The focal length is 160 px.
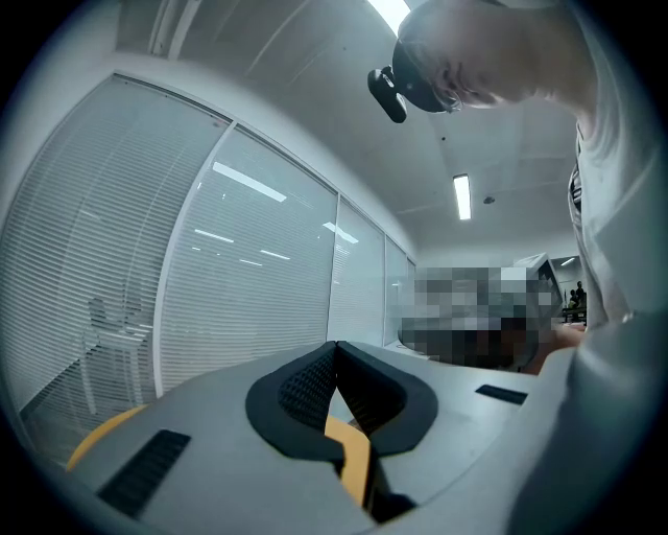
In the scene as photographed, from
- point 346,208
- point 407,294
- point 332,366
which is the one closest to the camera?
point 332,366

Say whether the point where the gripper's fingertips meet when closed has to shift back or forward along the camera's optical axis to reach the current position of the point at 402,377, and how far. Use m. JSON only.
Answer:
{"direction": "back", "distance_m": 0.054}

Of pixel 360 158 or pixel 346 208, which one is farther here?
pixel 360 158

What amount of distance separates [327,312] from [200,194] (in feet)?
4.196

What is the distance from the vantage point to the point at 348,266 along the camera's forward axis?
170.0 centimetres

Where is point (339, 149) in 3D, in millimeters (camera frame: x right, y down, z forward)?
(76, -1666, 1926)

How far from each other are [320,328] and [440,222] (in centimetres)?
453.9

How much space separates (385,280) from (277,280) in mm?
1793

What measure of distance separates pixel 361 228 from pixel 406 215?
2.230 metres

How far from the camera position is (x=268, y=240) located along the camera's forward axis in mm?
1030

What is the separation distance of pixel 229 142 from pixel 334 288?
4.898 ft

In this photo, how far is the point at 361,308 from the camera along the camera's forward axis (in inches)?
70.89

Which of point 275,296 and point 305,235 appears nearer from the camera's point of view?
point 275,296

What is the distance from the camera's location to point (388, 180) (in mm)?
2938

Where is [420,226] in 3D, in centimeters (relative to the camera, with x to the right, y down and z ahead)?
(251.9, -121.1, 421.4)

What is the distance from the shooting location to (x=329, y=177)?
5.436 feet

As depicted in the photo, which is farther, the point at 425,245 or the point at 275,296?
the point at 425,245

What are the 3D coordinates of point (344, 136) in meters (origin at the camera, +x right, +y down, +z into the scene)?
(0.164, -2.037, 2.027)

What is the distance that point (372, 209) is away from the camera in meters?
2.369

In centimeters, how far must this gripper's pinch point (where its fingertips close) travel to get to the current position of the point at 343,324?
150.7

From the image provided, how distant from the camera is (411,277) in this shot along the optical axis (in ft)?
11.614

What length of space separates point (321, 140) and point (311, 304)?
1.952m

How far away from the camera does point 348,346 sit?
101mm

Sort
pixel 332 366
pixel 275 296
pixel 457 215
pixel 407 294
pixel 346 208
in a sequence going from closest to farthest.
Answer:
1. pixel 332 366
2. pixel 275 296
3. pixel 346 208
4. pixel 407 294
5. pixel 457 215

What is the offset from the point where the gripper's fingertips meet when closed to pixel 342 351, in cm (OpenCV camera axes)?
(-0.2, 0.4, -1.1)

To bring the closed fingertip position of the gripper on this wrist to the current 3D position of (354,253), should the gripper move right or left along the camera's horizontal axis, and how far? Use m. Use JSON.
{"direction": "right", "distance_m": 0.227}

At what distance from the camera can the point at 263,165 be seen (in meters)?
1.042
